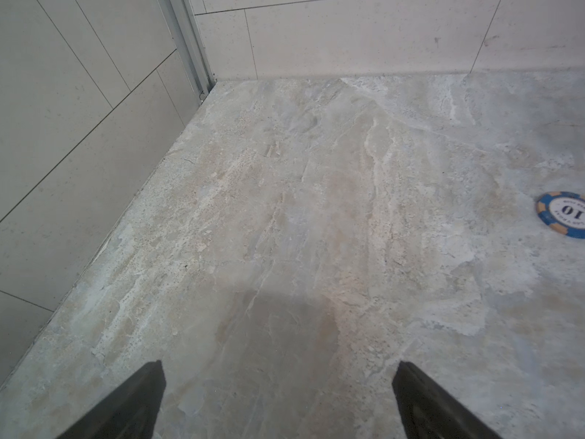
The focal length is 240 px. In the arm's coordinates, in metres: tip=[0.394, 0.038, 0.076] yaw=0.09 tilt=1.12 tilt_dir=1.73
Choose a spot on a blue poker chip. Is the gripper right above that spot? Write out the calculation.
Blue poker chip: pixel (569, 212)
Where the gripper would land: (293, 397)
Gap right in the picture ≈ 0.212 m
Gap up in the picture ≈ 0.103 m
Picture right, in the arm's axes = (cos(yaw), sin(yaw)) = (cos(0.09), sin(0.09)) = (0.996, 0.090)
Picture up, in the arm's axes = (-sin(yaw), cos(yaw)) = (-0.090, 0.996)
Move = gap right × picture right + gap up × picture up = 0.212 × (0.996, 0.090) + 0.103 × (-0.090, 0.996) = (0.202, 0.122) m
New position = tip + move = (0.394, 0.038) + (0.202, 0.122) = (0.596, 0.160) m
Length of the move = √(0.202² + 0.122²) = 0.236 m
Lined up (within 0.02 m)? 0.236 ≥ 0.02, so no
